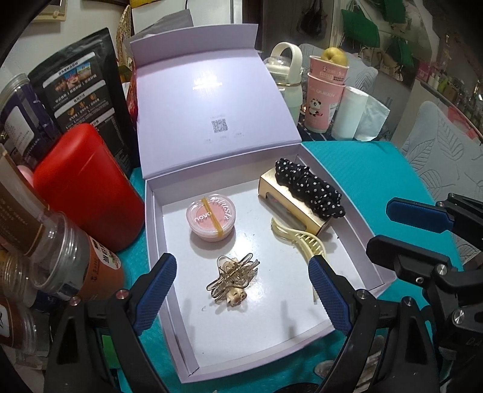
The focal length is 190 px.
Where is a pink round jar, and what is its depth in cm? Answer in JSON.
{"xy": [198, 216], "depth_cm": 20.0}
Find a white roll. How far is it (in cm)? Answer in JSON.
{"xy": [351, 107], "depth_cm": 30.5}
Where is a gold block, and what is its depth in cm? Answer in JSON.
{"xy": [314, 224], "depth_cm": 19.4}
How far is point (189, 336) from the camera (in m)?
0.152
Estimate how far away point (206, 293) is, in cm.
18.2
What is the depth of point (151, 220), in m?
0.191
